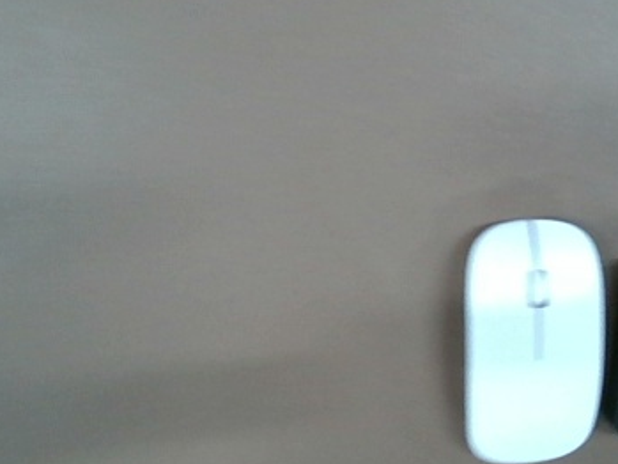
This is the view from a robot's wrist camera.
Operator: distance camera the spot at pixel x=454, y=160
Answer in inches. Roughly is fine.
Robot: 11 inches.
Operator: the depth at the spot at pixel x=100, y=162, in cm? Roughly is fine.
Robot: 29 centimetres.
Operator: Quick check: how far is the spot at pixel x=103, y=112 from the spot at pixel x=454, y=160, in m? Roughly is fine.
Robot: 0.14 metres.
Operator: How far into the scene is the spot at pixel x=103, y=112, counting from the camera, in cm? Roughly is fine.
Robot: 29 centimetres.
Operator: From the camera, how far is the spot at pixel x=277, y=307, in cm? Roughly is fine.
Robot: 30 centimetres.
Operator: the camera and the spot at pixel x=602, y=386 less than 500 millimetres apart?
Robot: Yes.
